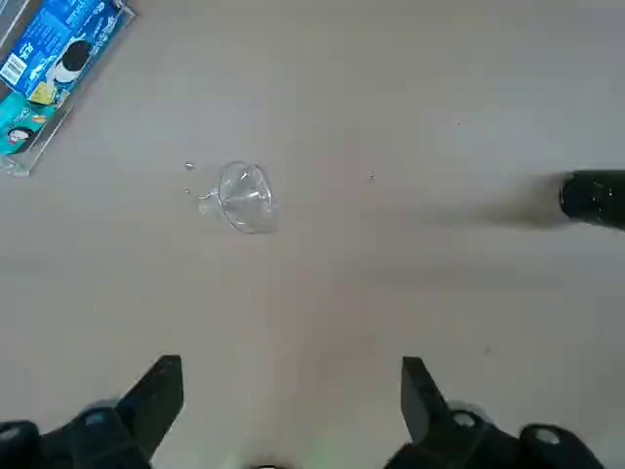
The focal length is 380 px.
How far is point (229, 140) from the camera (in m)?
0.60
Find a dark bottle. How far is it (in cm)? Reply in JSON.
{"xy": [591, 194], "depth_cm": 56.0}
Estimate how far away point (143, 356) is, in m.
0.67
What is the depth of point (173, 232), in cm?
63.1
